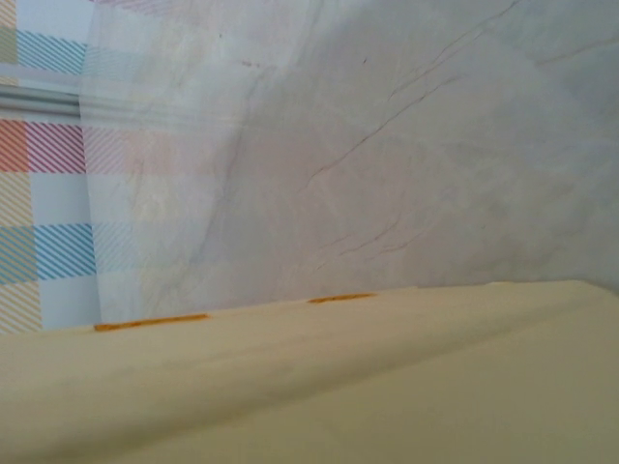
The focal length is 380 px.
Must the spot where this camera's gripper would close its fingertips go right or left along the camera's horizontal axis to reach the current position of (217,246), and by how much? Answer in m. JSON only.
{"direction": "left", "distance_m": 0.052}

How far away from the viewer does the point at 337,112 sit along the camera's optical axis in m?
0.132

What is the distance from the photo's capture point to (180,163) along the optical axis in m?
0.258

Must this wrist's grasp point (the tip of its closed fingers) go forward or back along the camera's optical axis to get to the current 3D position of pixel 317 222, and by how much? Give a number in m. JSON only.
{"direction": "forward", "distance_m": 0.051}

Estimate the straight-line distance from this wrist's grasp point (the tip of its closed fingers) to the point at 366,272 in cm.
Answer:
4.4

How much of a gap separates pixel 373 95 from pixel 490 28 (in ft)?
0.123

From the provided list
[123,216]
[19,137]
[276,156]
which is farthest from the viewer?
[19,137]

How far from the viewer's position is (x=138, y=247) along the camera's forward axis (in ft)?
1.191

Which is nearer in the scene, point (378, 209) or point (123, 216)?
point (378, 209)

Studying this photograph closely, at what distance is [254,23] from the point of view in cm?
17.1

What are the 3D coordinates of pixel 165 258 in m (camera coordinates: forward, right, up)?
(0.298, -0.109, -0.020)

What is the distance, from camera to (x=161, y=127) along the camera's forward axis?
28.5 cm

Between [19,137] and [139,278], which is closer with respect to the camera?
[139,278]

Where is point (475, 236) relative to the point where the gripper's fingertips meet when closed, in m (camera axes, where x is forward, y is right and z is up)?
(0.002, 0.041, 0.034)

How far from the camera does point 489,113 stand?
9.0 cm

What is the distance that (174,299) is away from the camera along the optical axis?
287 mm

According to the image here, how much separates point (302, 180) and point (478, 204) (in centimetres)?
7.3

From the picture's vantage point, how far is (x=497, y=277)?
9.1 centimetres

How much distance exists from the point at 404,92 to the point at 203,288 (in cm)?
17.7

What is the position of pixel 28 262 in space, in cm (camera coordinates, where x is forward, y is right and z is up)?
(58.3, -42.8, -4.5)

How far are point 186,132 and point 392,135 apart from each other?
0.563 feet

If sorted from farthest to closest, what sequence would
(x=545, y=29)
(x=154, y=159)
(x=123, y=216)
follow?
1. (x=123, y=216)
2. (x=154, y=159)
3. (x=545, y=29)

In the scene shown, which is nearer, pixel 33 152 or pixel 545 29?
pixel 545 29

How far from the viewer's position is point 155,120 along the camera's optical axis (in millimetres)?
297

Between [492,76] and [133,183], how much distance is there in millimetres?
342

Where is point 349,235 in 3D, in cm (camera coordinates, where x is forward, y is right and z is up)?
(13.1, 1.5, -0.1)

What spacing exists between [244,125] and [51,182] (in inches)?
23.03
